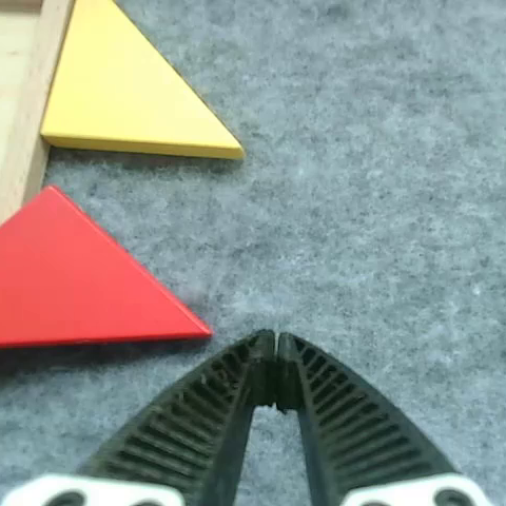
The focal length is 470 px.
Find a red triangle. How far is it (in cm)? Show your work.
Position in the image: (47, 279)
Opposite edges: (76, 205), (83, 341)
Span in pixels = sqrt((83 - 76)^2 + (341 - 205)^2) = 136 px
Actual span ≈ 4.0 cm
Distance from the camera = focal length * actual span / span in pixels = 470 * 4.0 / 136 = 13.8 cm
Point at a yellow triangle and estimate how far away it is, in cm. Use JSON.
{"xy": [118, 99], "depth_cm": 16.2}
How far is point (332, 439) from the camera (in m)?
0.089
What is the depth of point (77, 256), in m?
0.138
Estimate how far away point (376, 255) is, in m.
0.154
